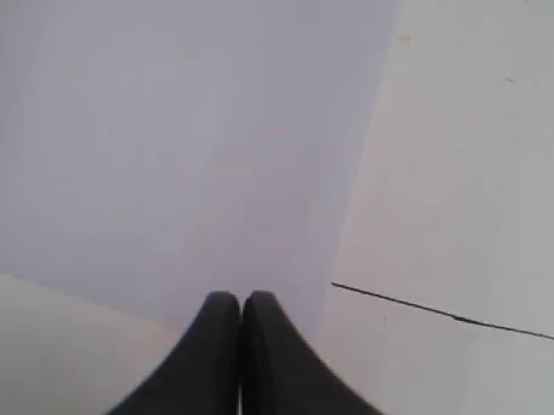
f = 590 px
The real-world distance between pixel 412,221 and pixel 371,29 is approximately 90 millimeters.
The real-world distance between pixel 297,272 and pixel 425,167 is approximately 72 millimeters.
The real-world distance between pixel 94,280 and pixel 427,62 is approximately 187 millimeters.
